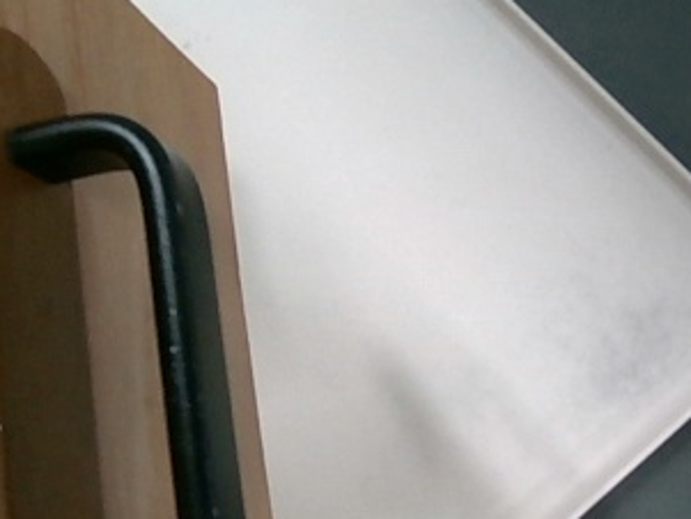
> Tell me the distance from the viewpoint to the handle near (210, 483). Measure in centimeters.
14.7 centimeters
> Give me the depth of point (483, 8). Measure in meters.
0.443 meters
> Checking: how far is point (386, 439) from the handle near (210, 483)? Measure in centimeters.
27.1 centimeters
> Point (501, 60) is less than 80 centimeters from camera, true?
yes
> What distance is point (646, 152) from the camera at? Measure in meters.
0.400 meters
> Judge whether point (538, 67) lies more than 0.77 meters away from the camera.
no
